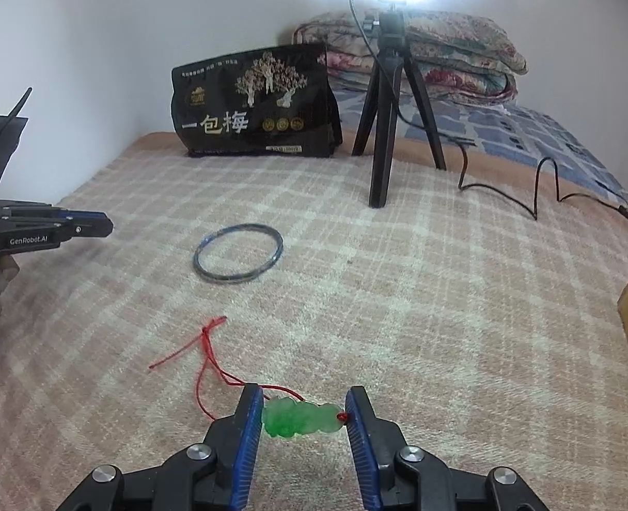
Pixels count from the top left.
lens-to-point at (526, 241) distance: 23.8 centimeters
closest between the point at (67, 450) and the point at (463, 225): the point at (67, 450)
Euclidean distance the point at (93, 145) to the point at (67, 450): 52.7 centimeters
camera range gap the point at (93, 145) over the point at (234, 314): 26.1 centimeters
the point at (189, 148) depth: 44.3 centimeters
the point at (234, 314) to the point at (450, 228) dist: 18.5 centimeters
